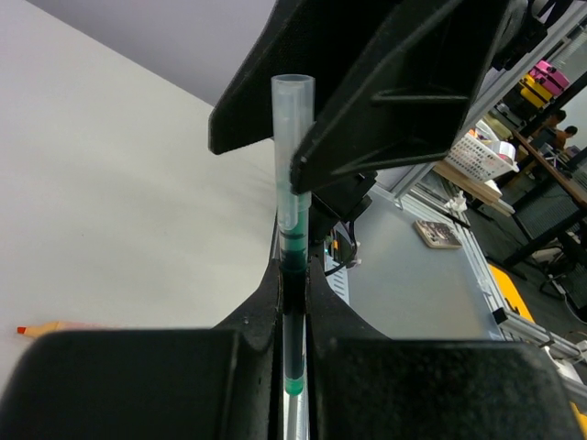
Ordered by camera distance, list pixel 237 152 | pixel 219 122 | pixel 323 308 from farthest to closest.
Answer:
pixel 237 152 → pixel 219 122 → pixel 323 308

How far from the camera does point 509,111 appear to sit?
4.73m

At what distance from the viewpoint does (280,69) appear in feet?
0.39

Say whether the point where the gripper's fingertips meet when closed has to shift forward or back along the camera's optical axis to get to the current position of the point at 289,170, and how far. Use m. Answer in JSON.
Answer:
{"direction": "back", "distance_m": 0.049}

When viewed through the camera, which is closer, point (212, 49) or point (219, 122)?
point (219, 122)

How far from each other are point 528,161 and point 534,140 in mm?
349

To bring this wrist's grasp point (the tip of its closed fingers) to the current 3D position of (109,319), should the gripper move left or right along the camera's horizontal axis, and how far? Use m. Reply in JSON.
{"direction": "left", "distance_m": 0.174}

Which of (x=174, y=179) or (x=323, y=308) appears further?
(x=174, y=179)

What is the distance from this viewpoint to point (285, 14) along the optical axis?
0.12 meters

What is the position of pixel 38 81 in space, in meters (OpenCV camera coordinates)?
(-0.354, -0.192, 0.486)

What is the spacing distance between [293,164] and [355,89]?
0.03 m

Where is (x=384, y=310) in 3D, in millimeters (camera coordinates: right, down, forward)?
(134, 138, 561)

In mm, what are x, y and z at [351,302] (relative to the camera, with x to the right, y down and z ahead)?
(78, 119, 530)

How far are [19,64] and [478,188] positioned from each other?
3.692 ft

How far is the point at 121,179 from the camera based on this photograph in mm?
450

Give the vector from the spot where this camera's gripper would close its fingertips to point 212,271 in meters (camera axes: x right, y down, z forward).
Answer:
(-0.102, 0.042, 0.283)

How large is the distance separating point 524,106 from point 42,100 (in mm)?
5300

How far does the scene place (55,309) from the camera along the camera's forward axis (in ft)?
1.02

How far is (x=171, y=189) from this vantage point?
1.598ft

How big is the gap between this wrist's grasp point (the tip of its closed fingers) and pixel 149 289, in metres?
0.28

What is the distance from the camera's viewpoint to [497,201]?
1.17 meters

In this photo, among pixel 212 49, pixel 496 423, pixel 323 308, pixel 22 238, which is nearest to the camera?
pixel 496 423

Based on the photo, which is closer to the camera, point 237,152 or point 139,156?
point 139,156

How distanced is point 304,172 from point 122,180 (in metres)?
0.42

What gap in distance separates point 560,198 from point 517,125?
1178 mm

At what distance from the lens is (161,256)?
0.41m

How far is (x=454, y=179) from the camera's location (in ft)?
3.54
